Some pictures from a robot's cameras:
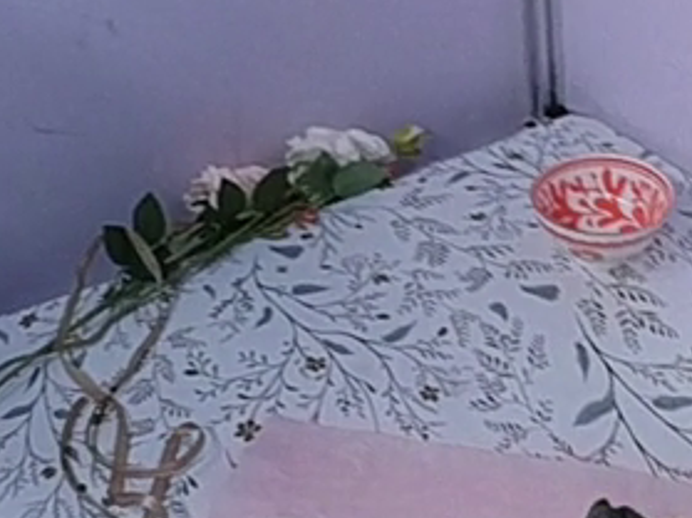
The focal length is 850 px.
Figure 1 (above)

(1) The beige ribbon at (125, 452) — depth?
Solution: 0.563 meters.
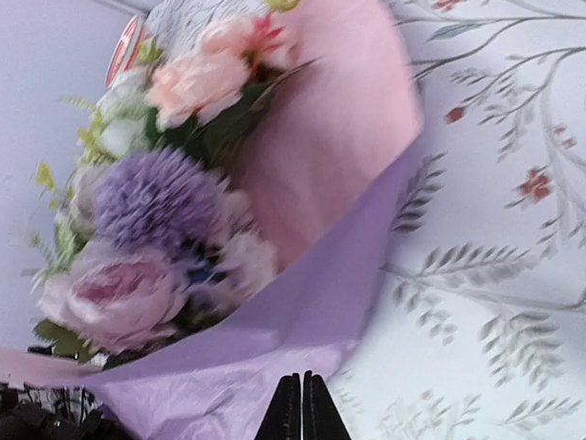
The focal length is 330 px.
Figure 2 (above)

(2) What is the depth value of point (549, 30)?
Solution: 0.094 meters.
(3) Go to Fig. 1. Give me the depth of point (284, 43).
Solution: 0.766 meters.
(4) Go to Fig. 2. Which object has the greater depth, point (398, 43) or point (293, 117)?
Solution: Point (293, 117).
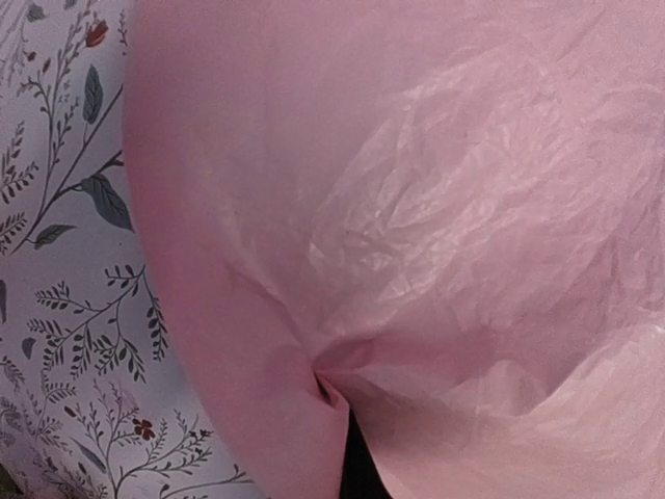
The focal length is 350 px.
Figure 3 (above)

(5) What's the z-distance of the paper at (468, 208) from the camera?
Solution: 0.107 meters.
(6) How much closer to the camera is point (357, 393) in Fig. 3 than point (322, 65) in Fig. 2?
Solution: 0.070 meters.
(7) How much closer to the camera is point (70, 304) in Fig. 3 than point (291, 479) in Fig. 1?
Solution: 0.385 meters.
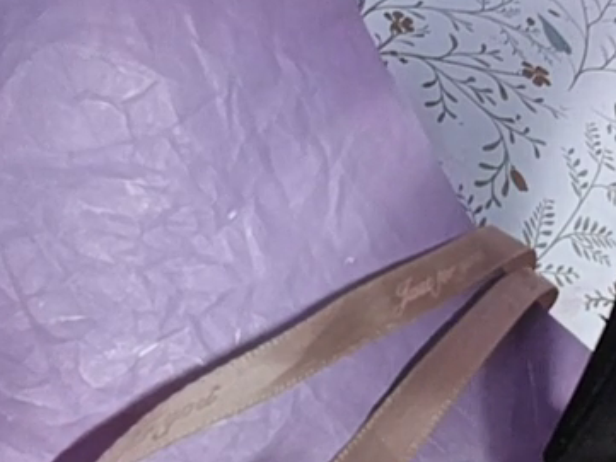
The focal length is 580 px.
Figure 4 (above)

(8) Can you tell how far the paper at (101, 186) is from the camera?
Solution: 0.087 meters.
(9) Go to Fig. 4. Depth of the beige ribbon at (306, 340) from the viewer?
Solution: 0.099 meters.
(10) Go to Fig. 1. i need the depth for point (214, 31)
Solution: 0.732 meters.
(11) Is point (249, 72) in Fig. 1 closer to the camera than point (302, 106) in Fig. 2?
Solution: No.
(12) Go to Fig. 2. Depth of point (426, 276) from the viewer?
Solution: 0.129 meters.
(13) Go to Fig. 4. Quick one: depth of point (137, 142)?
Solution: 0.089 meters.
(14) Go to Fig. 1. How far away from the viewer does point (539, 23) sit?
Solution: 0.867 meters.
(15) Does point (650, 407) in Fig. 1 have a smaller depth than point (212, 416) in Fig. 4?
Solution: No.
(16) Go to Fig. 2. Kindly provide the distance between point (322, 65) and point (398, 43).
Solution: 0.053 meters.
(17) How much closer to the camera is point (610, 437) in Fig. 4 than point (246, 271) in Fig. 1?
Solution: 0.628 meters.
